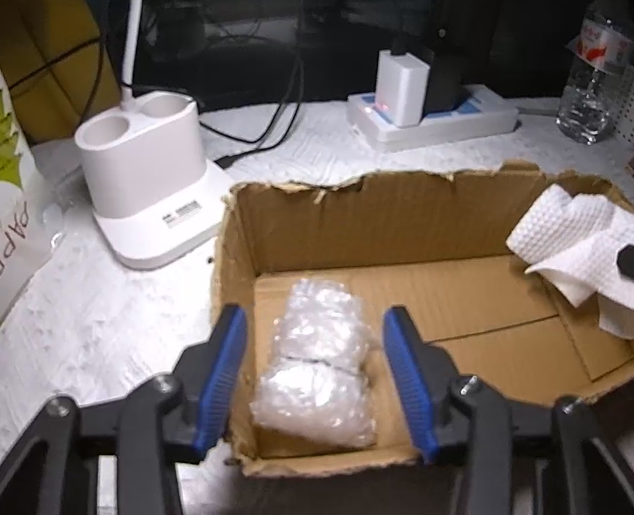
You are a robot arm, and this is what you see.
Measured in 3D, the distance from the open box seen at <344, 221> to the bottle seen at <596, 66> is 369mm.
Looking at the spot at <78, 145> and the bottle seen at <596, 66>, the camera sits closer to the spot at <78, 145>.
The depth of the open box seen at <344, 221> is 190mm.
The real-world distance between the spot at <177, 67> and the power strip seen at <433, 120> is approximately 255mm.
